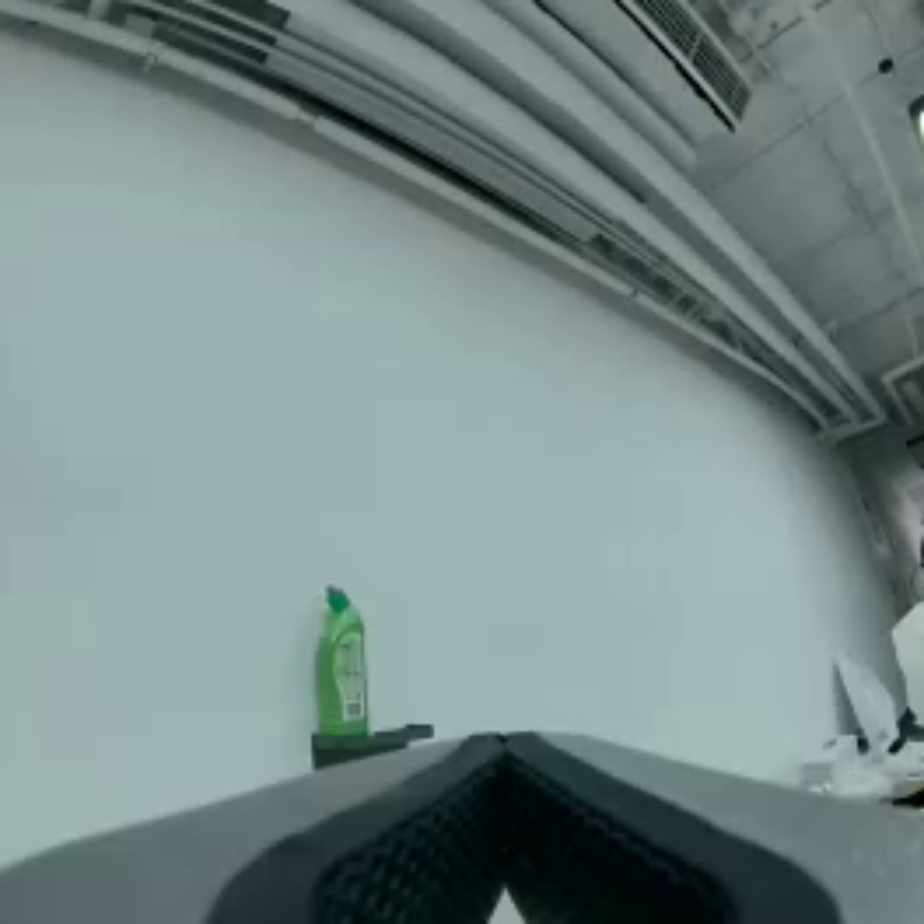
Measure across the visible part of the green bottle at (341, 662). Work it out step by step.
Physical span ≈ 22.3 cm
Opposite edges: (341, 593), (341, 733)
Span in pixels = 733 − 593 = 140 px
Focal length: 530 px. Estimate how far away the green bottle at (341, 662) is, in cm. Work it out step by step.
Distance from the camera = focal length × physical span ÷ span in pixels = 530 × 22.3 ÷ 140 = 84.4 cm
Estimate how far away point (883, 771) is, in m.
1.27
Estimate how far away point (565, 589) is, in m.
1.25
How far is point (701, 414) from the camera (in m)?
2.24
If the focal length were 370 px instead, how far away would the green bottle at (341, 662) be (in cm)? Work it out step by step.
Distance from the camera = focal length × physical span ÷ span in pixels = 370 × 22.3 ÷ 140 = 58.9 cm
